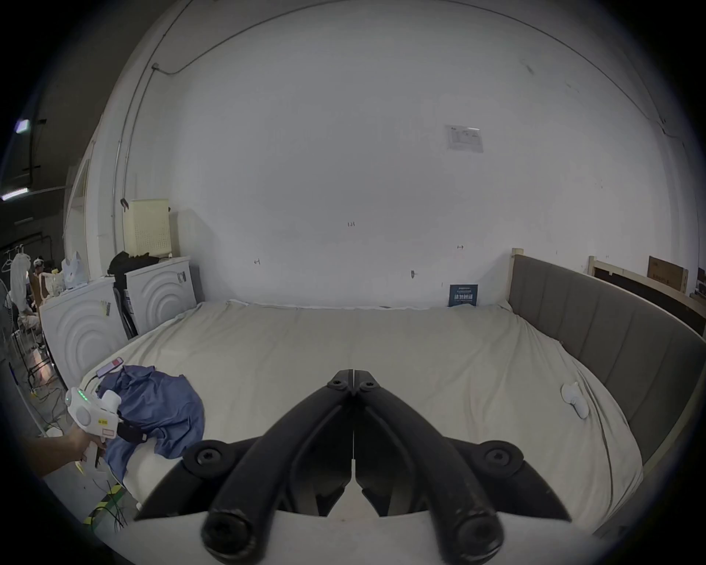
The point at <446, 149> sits 94 cm from the camera.
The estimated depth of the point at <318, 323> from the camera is 97 cm.
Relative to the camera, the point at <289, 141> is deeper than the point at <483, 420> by 71 cm.
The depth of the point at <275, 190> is 116 cm.
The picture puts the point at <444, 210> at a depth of 103 cm.
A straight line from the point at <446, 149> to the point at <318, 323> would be 116 cm long.
